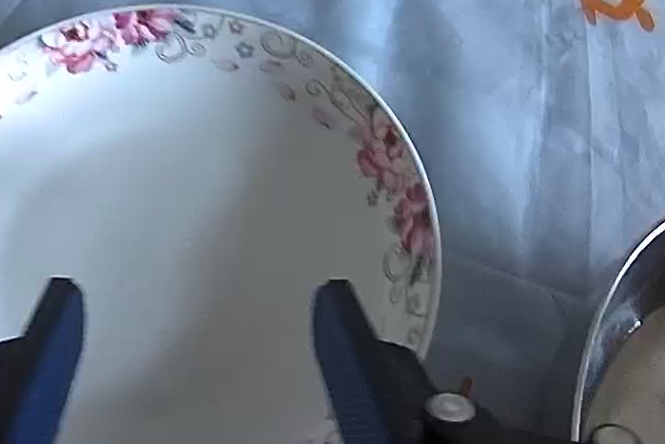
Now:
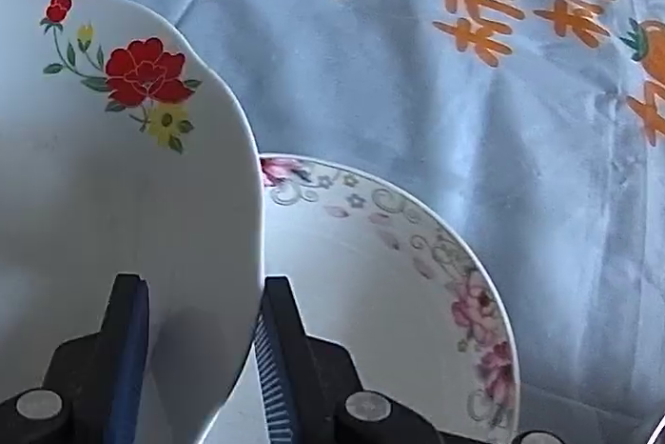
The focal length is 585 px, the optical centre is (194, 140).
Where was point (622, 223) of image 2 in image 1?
[562, 95]
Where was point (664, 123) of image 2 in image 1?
[604, 4]
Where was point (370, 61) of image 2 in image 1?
out of view
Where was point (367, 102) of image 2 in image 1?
out of view
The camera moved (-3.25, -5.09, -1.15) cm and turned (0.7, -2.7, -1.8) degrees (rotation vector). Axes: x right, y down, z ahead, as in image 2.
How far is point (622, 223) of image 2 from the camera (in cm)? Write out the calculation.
Match in image 1: (562, 95)
Lens distortion: too large to triangulate
Depth: about 22.0 cm
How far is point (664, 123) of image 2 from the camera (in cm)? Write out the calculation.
Match in image 1: (604, 4)
Lens distortion: too large to triangulate
Depth: about 24.4 cm
